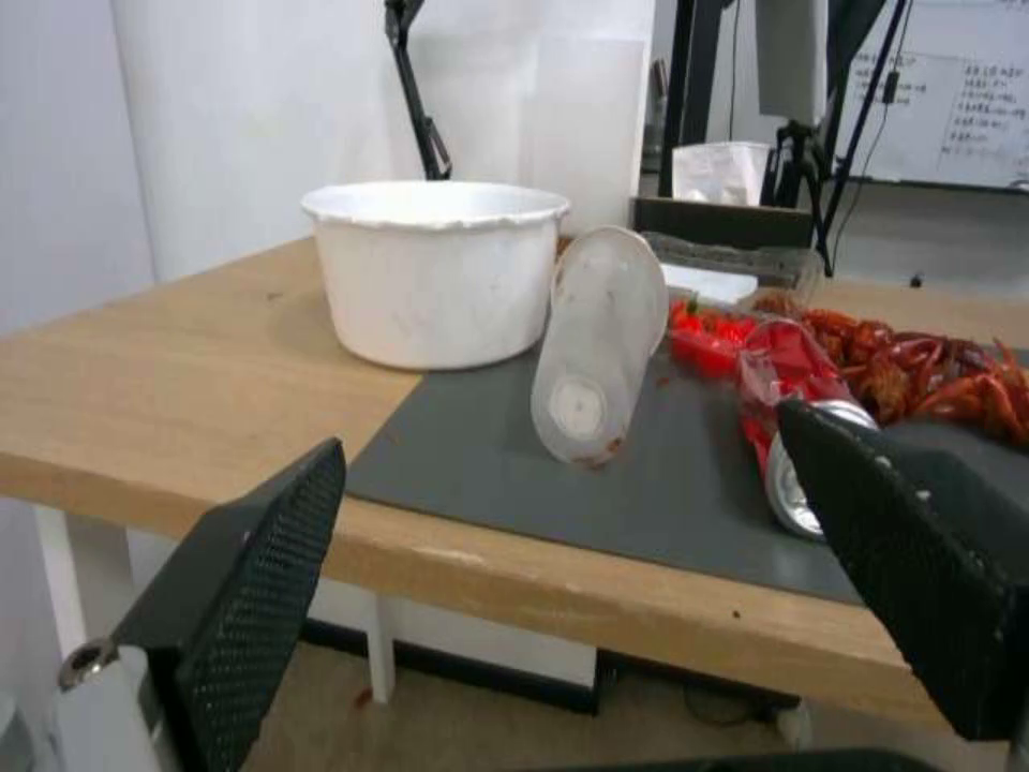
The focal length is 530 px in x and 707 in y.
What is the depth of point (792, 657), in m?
0.21
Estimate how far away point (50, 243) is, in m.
0.78
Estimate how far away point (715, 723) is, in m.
1.12
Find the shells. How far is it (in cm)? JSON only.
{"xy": [911, 365], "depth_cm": 39.4}
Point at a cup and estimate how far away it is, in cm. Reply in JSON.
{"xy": [600, 342], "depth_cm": 29.8}
